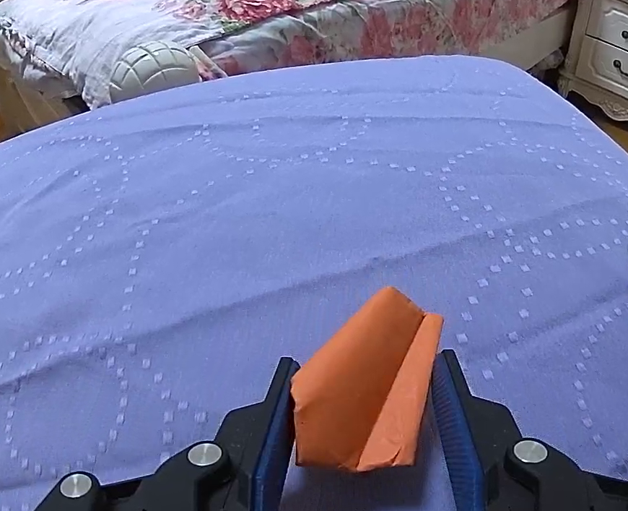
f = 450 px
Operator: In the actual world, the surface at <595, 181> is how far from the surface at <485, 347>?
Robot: Around 12.8 cm.
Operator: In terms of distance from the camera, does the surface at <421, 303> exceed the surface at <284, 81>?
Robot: No.
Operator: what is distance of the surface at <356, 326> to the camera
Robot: Approximately 11.8 cm.
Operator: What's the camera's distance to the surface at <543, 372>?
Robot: It's about 13.3 cm away.
